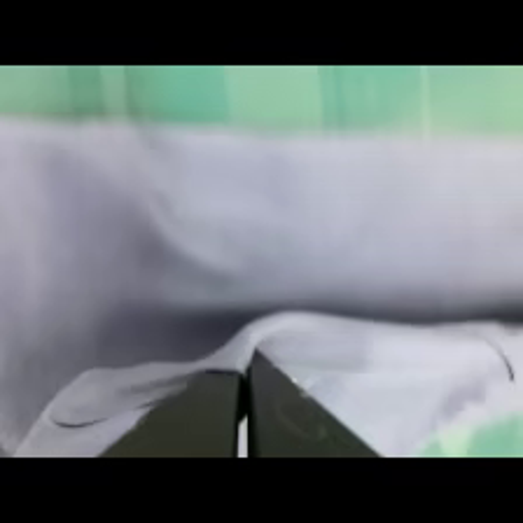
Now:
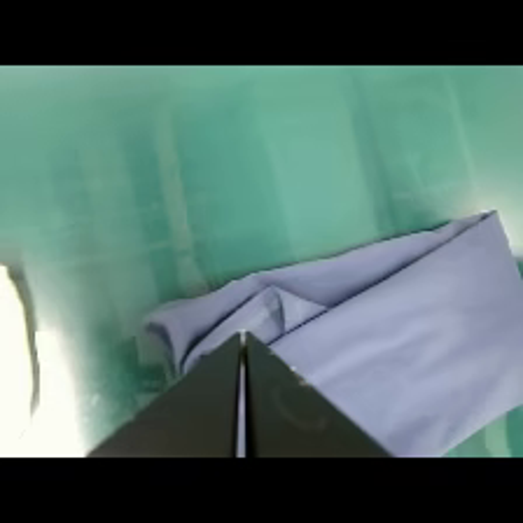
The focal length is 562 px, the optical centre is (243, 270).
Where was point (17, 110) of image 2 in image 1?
out of view
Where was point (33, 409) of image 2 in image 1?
out of view
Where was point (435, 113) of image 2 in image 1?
out of view
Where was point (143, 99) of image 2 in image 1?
out of view
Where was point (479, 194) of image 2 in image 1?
out of view
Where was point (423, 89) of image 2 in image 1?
out of view
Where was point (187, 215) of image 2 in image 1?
out of view
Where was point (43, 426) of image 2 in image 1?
out of view
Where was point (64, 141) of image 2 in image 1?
out of view
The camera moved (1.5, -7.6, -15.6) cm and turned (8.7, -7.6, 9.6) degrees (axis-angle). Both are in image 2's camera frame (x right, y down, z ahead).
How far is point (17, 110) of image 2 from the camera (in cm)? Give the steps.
Same point in image 1: out of view, so can't triangulate
Estimated depth ≈ 49.0 cm
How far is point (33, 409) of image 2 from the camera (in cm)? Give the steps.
Same point in image 1: out of view, so can't triangulate
Estimated depth ≈ 44.1 cm
